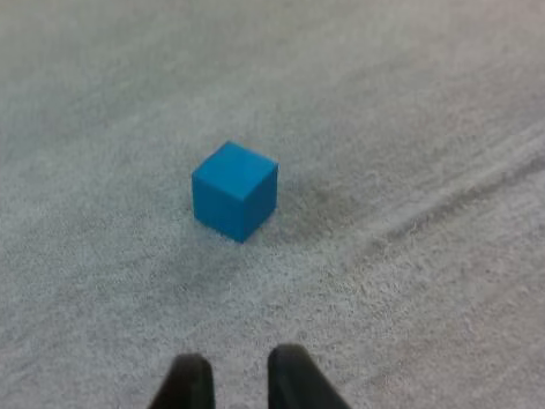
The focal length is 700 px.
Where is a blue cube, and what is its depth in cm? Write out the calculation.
Pixel: (234, 188)
Endpoints: (215, 230), (251, 152)
Size in the image = √((251 - 215)² + (230 - 152)²) = 86 px
Actual size ≈ 5.0 cm
Depth = focal length · actual size / size in the image = 700 · 5.0 / 86 = 40.7 cm
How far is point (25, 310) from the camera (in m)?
0.378
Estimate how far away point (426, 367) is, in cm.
34.1
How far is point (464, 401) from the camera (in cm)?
32.9
